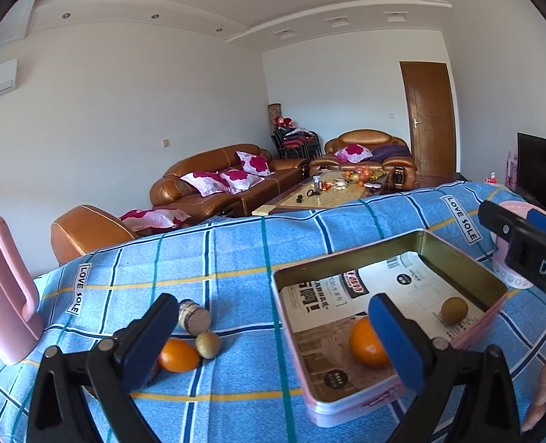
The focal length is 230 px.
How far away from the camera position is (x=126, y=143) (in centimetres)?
194.8

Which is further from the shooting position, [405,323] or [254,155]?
[254,155]

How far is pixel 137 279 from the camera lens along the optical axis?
0.899 feet

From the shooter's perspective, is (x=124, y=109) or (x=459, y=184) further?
(x=124, y=109)

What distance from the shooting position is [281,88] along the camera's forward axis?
12.862ft

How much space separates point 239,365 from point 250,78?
441.7 centimetres

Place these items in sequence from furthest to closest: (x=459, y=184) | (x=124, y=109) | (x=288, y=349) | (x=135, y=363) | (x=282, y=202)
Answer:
(x=124, y=109) > (x=282, y=202) > (x=459, y=184) > (x=288, y=349) > (x=135, y=363)

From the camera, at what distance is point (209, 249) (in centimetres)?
29.6

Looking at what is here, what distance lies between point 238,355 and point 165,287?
5.63 inches

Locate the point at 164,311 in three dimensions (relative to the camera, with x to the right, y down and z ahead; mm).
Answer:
(-48, 39, 88)

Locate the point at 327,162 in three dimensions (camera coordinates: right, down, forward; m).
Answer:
(0.778, -0.845, 3.154)

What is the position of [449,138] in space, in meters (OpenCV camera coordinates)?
(3.014, -1.465, 2.893)

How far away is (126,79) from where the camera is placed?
5.806 ft

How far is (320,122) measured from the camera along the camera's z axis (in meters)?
3.86

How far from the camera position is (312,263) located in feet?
0.76

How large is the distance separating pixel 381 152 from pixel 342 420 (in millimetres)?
3403

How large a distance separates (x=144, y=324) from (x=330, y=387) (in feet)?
0.47

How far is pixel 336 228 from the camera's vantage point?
0.973 ft

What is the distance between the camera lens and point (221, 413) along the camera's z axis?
0.411 feet

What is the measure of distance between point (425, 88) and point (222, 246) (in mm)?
4292

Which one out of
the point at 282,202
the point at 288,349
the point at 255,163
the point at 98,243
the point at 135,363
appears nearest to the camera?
the point at 135,363

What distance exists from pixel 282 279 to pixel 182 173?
7.878 ft

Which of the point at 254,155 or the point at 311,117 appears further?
the point at 311,117
